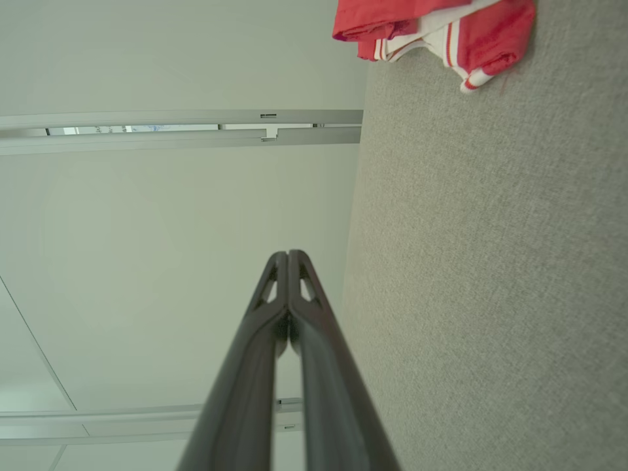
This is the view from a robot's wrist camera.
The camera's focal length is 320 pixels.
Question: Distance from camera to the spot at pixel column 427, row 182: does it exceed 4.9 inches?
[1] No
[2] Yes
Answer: 2

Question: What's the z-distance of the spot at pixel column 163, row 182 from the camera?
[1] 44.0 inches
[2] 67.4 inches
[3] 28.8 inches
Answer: 3

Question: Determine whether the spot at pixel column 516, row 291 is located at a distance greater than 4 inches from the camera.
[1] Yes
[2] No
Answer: 1

